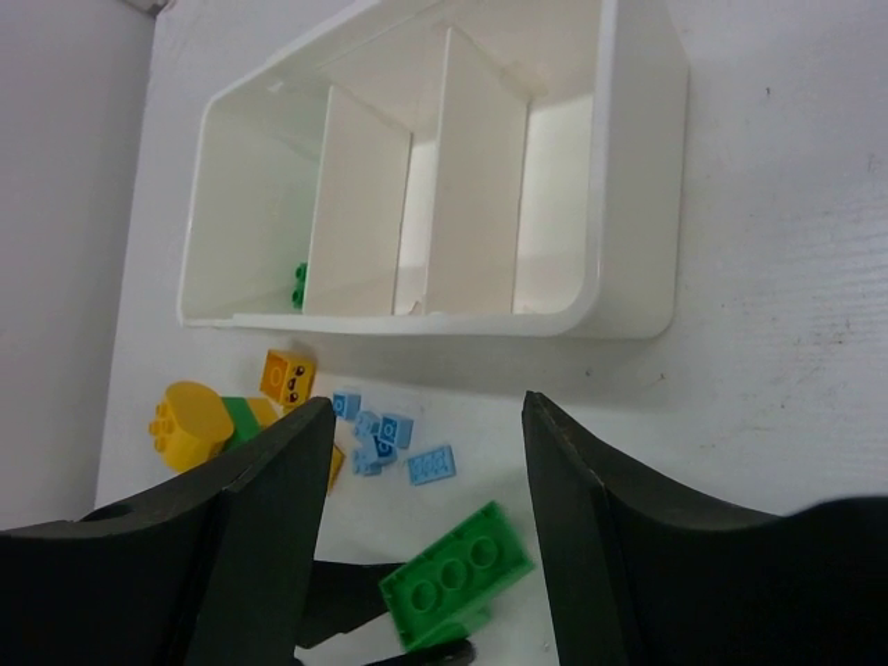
L/R offset to the white three-compartment tray at (464, 160) (metres; use signs: + is right)	0.013
the green brick at (439, 595) distance from fingertips (metres)	0.119
required lateral move for the yellow-orange lego at (192, 426)	left
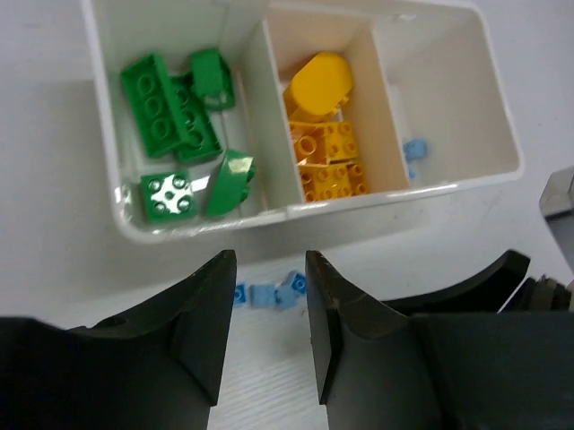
L/R offset to the tiny blue brick at (262, 295) (metres; positive means right)	-0.014
the shallow white three-compartment plastic tray at (419, 55) distance from fingertips (metres)	0.260
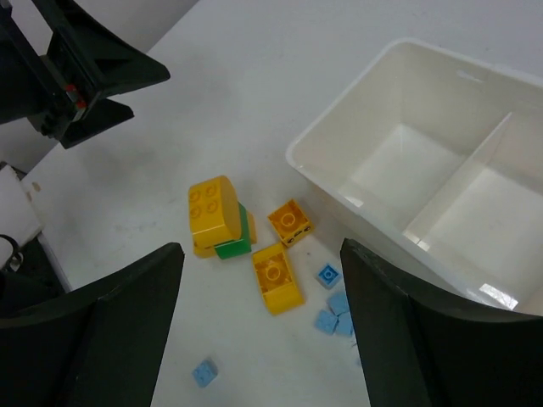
L/R offset to the green square brick at (234, 248) (metres; count right as positive)	-0.030
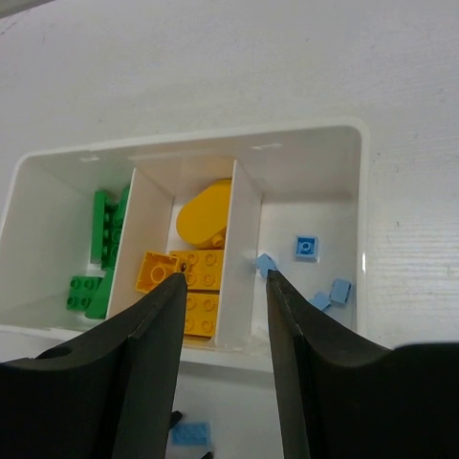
L/R offset to the small light blue lego at (339, 291) (metres; use signs: + is right)	0.075
